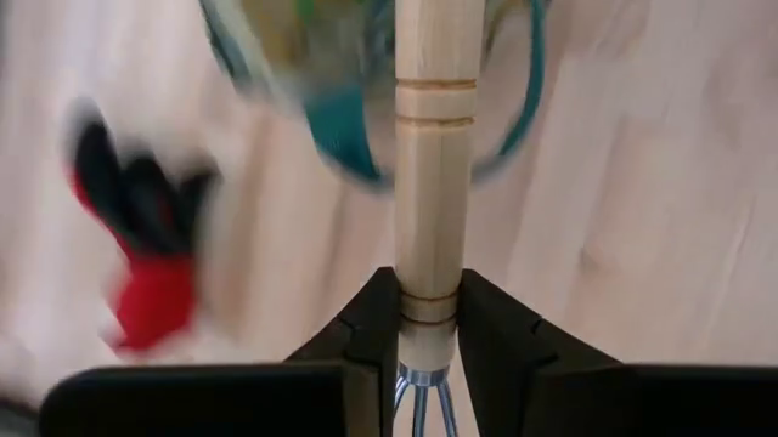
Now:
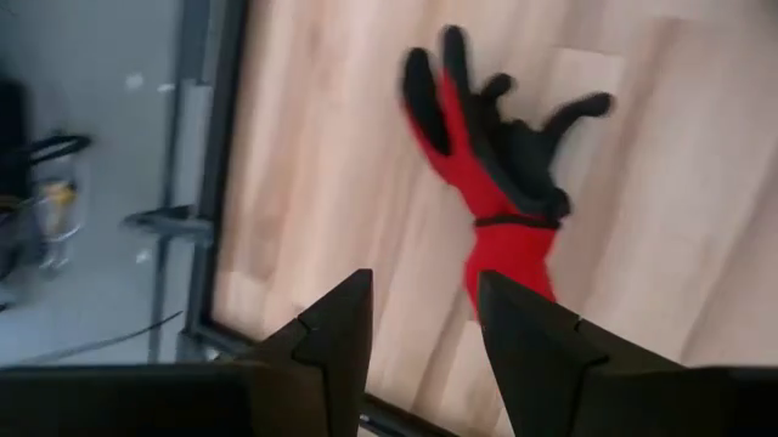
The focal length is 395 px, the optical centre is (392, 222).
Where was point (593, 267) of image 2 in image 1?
[217, 285]
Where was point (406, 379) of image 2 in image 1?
hidden
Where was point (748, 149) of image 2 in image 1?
[300, 187]
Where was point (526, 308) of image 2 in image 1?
on the gripper
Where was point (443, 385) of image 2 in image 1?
hidden
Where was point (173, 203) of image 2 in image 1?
out of view
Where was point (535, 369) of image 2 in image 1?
on the gripper
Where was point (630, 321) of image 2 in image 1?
[247, 327]
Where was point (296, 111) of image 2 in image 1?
out of view
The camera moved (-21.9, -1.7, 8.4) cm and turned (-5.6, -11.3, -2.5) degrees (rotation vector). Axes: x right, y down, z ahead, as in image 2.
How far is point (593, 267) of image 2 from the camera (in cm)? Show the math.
In image 1: (217, 285)
Lens distortion: small
With the camera's turn undone = (217, 285) rotated by (5.6, 11.3, 2.5) degrees = (303, 238)
Disparity in x = 303 - 593 = -290 px
Pixels from centre = 303 - 392 = -89 px
Depth = (focal length * move right - pixels from centre * move ahead) / disparity = (395 * (-21.9) - (-89) * 8.4) / (-290) = (-8650.5 - (-747.6)) / (-290) = -7902.9 / (-290) = 27.3 cm
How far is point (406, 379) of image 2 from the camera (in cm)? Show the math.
In image 1: hidden, so can't triangulate
Estimated depth ~ 33.3 cm
